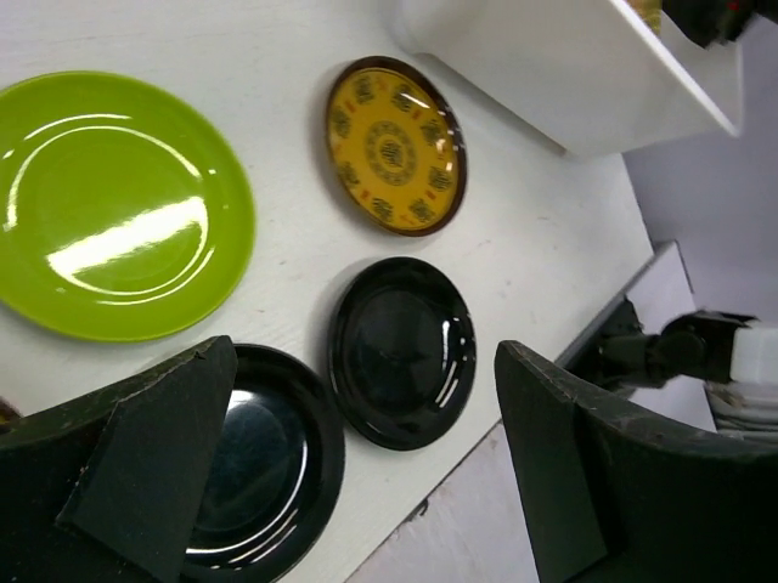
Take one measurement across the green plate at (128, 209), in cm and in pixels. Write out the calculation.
Real size ≈ 14.9 cm
Opposite edges: (127, 78), (127, 340)
Size in pixels = 340 − 78 = 262 px
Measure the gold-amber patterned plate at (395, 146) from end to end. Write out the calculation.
Real size ≈ 14.9 cm
Opposite edges: (354, 62), (437, 228)
Size in pixels = √((437 − 354)² + (228 − 62)²) = 186 px
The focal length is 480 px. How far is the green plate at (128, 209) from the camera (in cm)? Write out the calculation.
Distance = focal length × real size ÷ size in pixels = 480 × 14.9 ÷ 262 = 27.3 cm
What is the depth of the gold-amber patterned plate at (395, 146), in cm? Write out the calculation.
Distance = focal length × real size ÷ size in pixels = 480 × 14.9 ÷ 186 = 38.5 cm
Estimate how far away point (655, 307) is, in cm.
67.7
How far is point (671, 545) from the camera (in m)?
0.062
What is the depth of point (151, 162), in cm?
28.2
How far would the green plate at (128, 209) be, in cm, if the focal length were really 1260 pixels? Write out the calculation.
Distance = focal length × real size ÷ size in pixels = 1260 × 14.9 ÷ 262 = 71.7 cm
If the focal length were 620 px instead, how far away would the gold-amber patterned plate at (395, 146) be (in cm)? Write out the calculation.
Distance = focal length × real size ÷ size in pixels = 620 × 14.9 ÷ 186 = 49.7 cm
